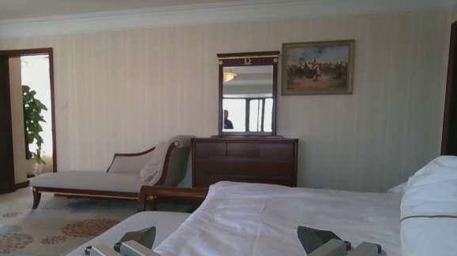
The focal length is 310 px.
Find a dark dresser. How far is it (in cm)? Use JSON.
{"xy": [249, 159], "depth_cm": 333.8}
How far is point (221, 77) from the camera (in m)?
3.720
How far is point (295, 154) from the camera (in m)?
3.241
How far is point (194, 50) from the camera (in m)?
3.819
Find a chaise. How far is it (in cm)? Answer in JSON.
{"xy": [159, 165], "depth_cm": 336.6}
